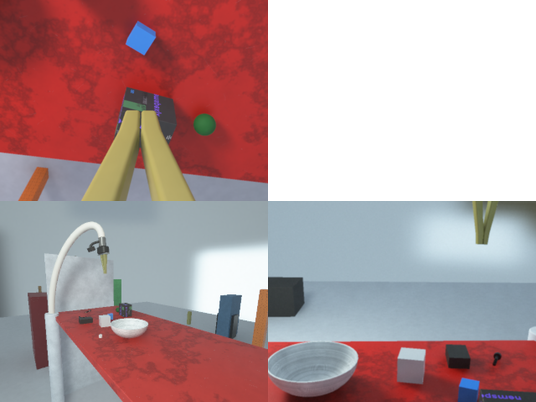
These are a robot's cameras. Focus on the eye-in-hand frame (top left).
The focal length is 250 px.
- camera range to the ball near <205, 124>: 464 millimetres
- depth of the box near <149, 104>: 444 millimetres
- the point at <159, 100> camera depth: 467 millimetres
